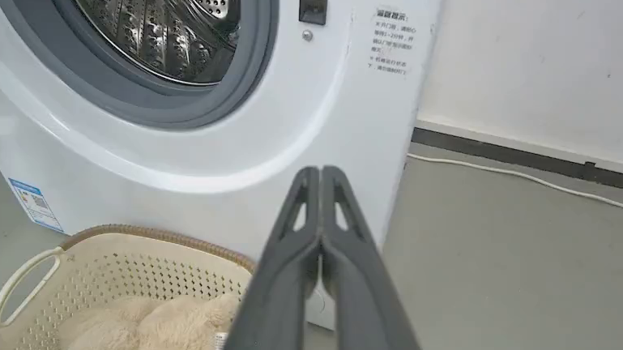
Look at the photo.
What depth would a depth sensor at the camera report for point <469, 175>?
~0.882 m.
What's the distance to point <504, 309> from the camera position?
~0.654 m.
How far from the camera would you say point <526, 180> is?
~0.872 m.
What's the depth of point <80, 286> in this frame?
~0.553 m.
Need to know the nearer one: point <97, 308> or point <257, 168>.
Point <257, 168>.
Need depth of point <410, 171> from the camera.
~0.891 m.
